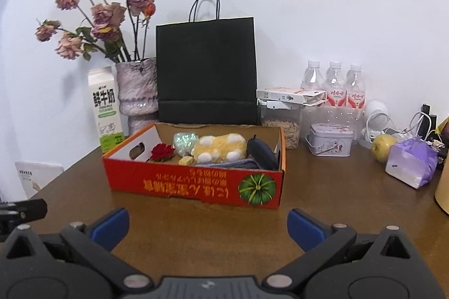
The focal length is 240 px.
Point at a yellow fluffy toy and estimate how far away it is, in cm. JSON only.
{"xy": [229, 147], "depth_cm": 43.9}
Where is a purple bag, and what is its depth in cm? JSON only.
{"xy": [413, 162], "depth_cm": 37.7}
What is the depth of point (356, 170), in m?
0.474
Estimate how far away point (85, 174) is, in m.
0.529
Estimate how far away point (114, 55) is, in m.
0.584
